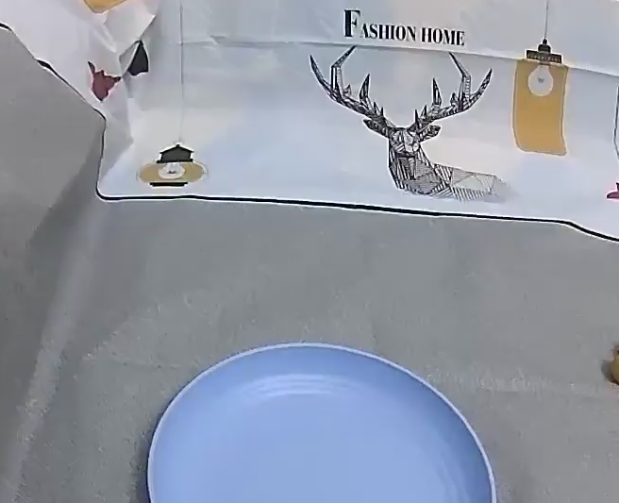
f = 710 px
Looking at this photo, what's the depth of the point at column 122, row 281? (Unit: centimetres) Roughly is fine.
50 centimetres
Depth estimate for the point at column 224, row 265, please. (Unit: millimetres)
528 millimetres
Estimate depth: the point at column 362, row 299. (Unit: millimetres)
515 millimetres
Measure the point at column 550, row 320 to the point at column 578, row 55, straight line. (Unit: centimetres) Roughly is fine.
33 centimetres
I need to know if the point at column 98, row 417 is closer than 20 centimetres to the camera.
no
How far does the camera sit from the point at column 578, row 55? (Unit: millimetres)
691 millimetres
